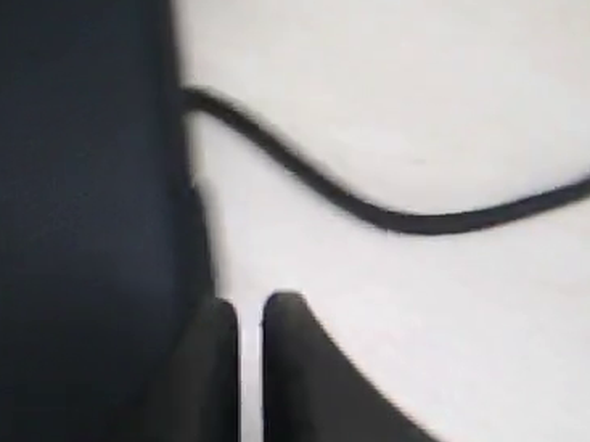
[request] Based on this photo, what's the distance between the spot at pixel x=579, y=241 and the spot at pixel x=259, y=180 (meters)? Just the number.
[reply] 0.107
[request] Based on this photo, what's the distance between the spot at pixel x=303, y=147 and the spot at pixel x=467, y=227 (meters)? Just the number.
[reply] 0.059
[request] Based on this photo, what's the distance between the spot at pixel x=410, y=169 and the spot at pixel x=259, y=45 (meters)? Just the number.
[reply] 0.064
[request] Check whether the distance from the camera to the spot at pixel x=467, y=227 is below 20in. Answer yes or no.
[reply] Yes
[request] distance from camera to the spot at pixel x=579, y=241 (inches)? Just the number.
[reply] 10.7
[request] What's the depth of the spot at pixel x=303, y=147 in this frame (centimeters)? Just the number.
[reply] 25.7
